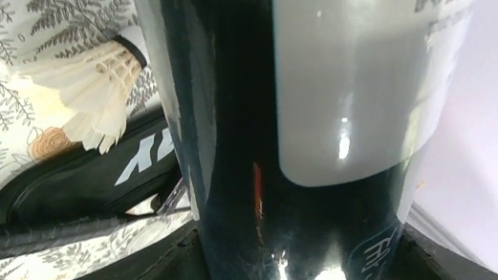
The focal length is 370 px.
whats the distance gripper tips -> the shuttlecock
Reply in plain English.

The distance separating the shuttlecock from the fingertips is 14.6 cm.

